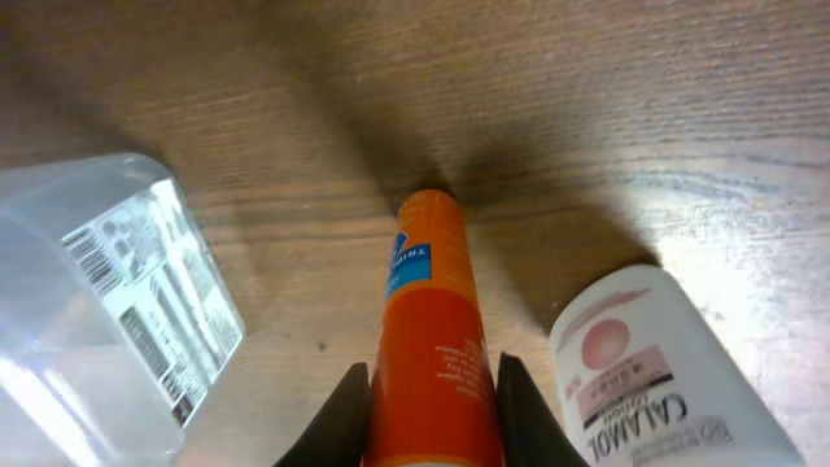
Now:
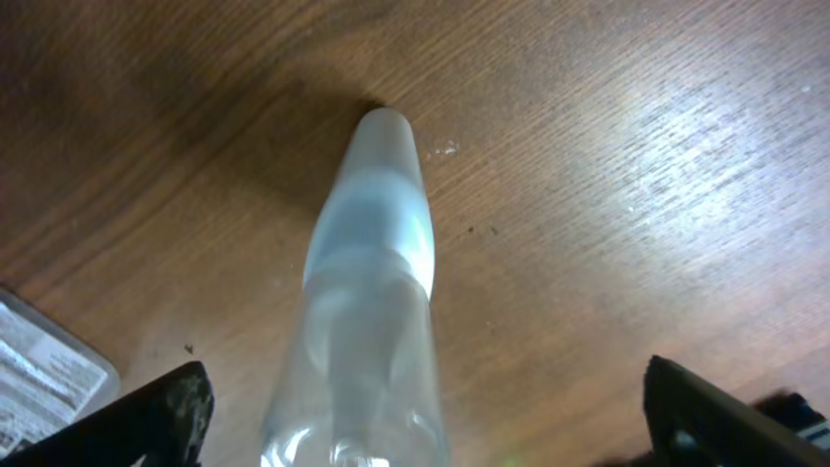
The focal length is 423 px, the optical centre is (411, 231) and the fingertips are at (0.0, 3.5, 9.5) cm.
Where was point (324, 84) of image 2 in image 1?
[623, 220]
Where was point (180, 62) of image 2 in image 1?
[516, 138]
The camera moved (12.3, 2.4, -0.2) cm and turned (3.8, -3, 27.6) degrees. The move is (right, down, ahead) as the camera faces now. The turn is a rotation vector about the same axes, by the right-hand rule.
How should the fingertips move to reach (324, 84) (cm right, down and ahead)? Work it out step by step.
In image 1: (623, 220)
Lens distortion: small
With the camera's turn undone = (623, 220) rotated by (-3.8, 3, -27.6) degrees = (625, 143)
Disparity in x = 625 - 324 = 301 px
Pixels from centre = 625 - 411 = 214 px
Depth = (focal length · move right - pixels from centre · move ahead) / disparity = (423 · 12.3 - 214 · (-0.2)) / 301 = (5202.9 - (-42.8)) / 301 = 5245.7 / 301 = 17.4 cm
Right of the camera = (x - centre x) · depth / focal length = (324 - 411) · 17.4 / 423 = -3.6 cm
Down from the camera = (y - centre y) · depth / focal length = (84 - 231) · 17.4 / 423 = -6.0 cm
Offset = (right, down, depth) - fingertips = (-3.6, -6.0, 17.4) - (0.0, 3.5, 9.5) = (-3.6, -9.5, 7.9) cm
Would the fingertips close on that exact spot? no
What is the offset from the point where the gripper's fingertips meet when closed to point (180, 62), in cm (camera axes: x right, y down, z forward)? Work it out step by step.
In image 1: (516, 138)
Lens distortion: small
With the camera's turn undone = (516, 138) rotated by (-3.8, 3, -27.6) degrees = (489, 122)
Disparity in x = 489 - 180 = 309 px
Pixels from centre = 489 - 411 = 78 px
Depth = (focal length · move right - pixels from centre · move ahead) / disparity = (423 · 12.3 - 78 · (-0.2)) / 309 = (5202.9 - (-15.6)) / 309 = 5218.5 / 309 = 16.9 cm
Right of the camera = (x - centre x) · depth / focal length = (180 - 411) · 16.9 / 423 = -9.2 cm
Down from the camera = (y - centre y) · depth / focal length = (62 - 231) · 16.9 / 423 = -6.8 cm
Offset = (right, down, depth) - fingertips = (-9.2, -6.8, 16.9) - (0.0, 3.5, 9.5) = (-9.2, -10.3, 7.4) cm
Would the fingertips close on that exact spot? no
